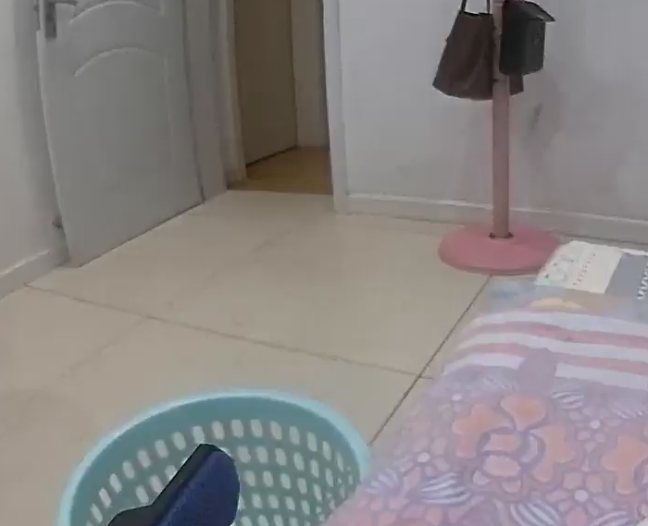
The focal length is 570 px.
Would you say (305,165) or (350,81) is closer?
(350,81)

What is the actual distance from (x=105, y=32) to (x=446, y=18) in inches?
50.11

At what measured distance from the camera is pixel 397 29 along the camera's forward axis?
183.4 centimetres

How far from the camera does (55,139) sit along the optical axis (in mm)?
1866

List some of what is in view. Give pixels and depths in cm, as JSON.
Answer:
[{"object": "pink coat stand", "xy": [496, 46], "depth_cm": 140.7}, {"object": "teal basket", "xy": [281, 488], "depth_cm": 55.7}]

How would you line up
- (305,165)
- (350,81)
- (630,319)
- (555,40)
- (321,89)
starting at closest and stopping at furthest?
(630,319) < (555,40) < (350,81) < (305,165) < (321,89)

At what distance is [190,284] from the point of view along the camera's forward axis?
171.2cm

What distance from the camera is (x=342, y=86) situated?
2027 millimetres

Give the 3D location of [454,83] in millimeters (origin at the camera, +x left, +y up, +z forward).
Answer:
(-332, 486, 1454)

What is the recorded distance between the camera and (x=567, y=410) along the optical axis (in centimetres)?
34.8

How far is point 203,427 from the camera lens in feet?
1.778

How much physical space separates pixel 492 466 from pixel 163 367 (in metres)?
1.080

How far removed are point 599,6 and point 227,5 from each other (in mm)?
1812

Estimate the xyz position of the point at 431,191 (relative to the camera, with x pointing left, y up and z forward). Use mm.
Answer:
(-376, 253, 1984)

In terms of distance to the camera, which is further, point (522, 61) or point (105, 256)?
point (105, 256)

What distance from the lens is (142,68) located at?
7.142 feet

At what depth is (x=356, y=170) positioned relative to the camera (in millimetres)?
2124

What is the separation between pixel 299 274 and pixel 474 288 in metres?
0.526
